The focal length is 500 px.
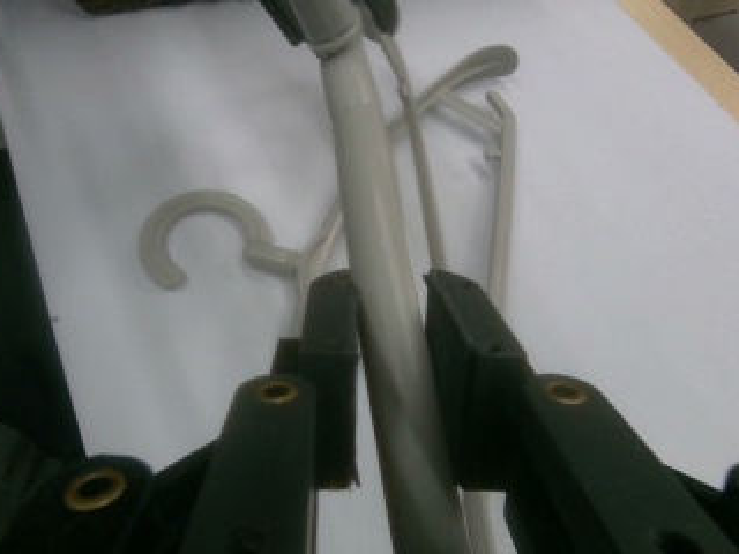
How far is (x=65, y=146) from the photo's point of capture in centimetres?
26.8

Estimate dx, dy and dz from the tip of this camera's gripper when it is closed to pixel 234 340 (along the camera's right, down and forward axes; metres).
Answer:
(-0.068, 0.022, 0.126)

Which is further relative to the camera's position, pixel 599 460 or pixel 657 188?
pixel 657 188

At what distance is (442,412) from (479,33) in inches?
15.04

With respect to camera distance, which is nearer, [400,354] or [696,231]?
[400,354]

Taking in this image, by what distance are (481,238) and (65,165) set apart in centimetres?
23.7

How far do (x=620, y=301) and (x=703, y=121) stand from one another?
0.203 metres

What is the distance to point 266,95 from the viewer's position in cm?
31.7

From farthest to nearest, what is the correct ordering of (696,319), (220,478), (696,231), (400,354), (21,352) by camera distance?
(696,231) > (696,319) > (21,352) > (400,354) > (220,478)

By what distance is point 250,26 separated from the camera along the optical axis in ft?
1.126

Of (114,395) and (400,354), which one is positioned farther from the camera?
(114,395)

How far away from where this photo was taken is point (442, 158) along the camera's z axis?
32.4 cm

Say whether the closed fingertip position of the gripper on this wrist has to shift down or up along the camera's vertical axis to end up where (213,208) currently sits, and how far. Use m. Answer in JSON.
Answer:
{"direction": "up", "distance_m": 0.046}

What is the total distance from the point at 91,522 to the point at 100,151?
268 mm

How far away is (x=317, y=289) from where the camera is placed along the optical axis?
95 millimetres

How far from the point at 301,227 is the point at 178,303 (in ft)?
0.254

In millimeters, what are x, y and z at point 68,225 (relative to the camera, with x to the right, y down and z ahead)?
(-154, -27, 247)

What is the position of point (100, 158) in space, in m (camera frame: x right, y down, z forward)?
(-0.149, -0.066, 0.269)

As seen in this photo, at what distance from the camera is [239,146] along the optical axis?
0.294 meters

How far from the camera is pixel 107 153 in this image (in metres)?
0.272

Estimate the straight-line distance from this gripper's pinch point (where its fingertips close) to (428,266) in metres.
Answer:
0.173

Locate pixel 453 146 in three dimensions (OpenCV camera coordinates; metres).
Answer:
(0.055, -0.085, 0.331)

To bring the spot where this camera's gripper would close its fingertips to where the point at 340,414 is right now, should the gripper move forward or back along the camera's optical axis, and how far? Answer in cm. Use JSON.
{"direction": "back", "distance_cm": 3.8}

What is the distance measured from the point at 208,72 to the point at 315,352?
296 mm

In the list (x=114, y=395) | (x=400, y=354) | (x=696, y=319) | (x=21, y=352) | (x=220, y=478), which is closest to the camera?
(x=220, y=478)

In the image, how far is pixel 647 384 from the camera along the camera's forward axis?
27.7 centimetres

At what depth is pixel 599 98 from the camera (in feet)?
1.273
